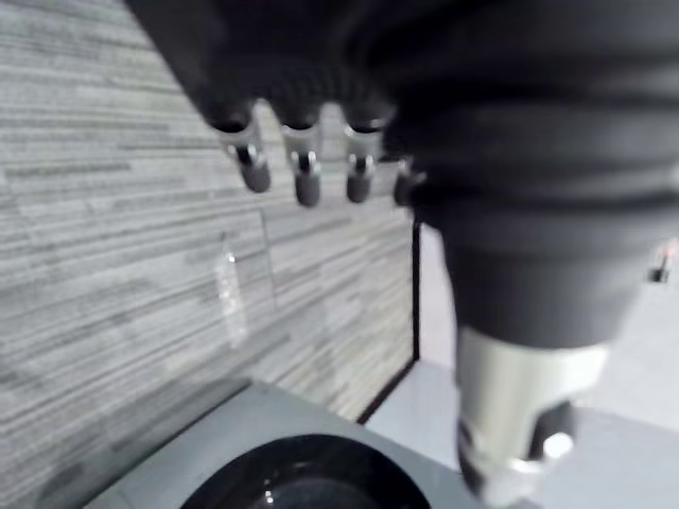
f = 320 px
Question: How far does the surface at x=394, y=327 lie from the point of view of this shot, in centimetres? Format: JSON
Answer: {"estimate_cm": 159.2}

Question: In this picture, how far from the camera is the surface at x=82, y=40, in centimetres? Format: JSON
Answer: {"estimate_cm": 51.0}

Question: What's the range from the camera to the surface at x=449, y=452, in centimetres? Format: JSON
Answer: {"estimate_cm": 123.8}

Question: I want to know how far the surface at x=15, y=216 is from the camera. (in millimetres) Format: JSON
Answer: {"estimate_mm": 470}

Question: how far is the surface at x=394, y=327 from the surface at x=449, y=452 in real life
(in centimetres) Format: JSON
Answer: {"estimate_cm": 56.7}

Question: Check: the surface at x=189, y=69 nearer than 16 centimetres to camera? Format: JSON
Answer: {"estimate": true}

